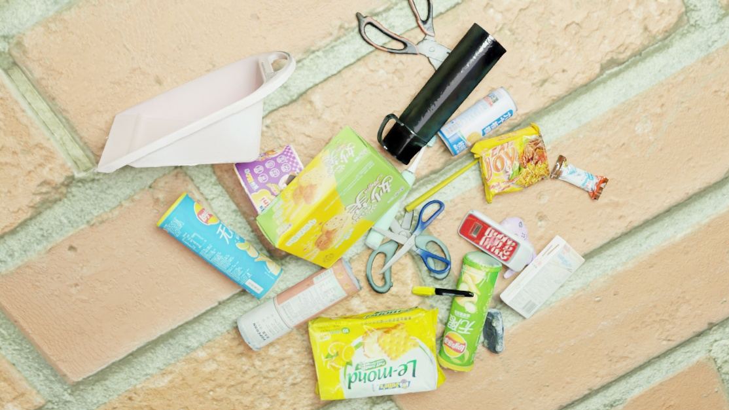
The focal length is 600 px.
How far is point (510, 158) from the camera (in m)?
1.014
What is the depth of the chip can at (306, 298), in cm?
105.5
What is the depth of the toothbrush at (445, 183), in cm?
105.1
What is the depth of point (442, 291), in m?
1.071
